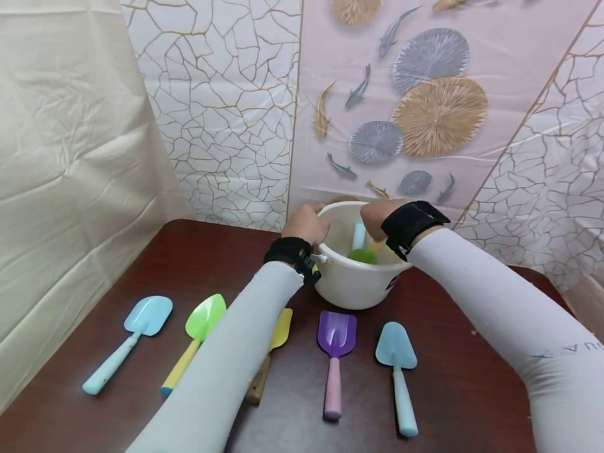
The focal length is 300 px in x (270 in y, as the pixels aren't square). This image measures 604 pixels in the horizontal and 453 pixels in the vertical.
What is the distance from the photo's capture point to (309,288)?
627 millimetres

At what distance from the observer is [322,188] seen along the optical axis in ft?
2.275

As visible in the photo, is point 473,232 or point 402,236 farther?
point 473,232

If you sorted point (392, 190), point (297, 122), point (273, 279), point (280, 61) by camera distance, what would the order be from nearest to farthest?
point (273, 279)
point (280, 61)
point (297, 122)
point (392, 190)

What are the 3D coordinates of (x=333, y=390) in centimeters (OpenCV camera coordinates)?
(4.9, 28.3, 47.6)

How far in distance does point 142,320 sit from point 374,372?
0.433m

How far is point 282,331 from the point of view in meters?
0.561

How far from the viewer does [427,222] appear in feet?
1.323

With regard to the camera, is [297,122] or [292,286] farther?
[297,122]

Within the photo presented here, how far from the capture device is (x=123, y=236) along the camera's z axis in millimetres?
649

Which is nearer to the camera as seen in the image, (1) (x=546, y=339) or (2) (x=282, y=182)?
(1) (x=546, y=339)

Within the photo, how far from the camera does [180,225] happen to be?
83.1 centimetres

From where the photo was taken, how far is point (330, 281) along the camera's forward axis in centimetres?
58.9

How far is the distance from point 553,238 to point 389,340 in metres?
0.495

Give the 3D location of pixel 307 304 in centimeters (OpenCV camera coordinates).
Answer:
(1.1, 17.6, 61.9)

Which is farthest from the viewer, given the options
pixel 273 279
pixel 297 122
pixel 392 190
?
pixel 392 190

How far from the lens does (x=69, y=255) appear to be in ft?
1.673

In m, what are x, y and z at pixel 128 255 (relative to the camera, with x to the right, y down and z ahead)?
(-0.399, 0.075, 0.688)

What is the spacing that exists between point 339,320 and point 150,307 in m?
0.362

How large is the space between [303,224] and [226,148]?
263mm

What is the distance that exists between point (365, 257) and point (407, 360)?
21.3 centimetres

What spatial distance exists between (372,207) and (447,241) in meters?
0.153

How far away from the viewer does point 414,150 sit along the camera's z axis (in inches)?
22.78
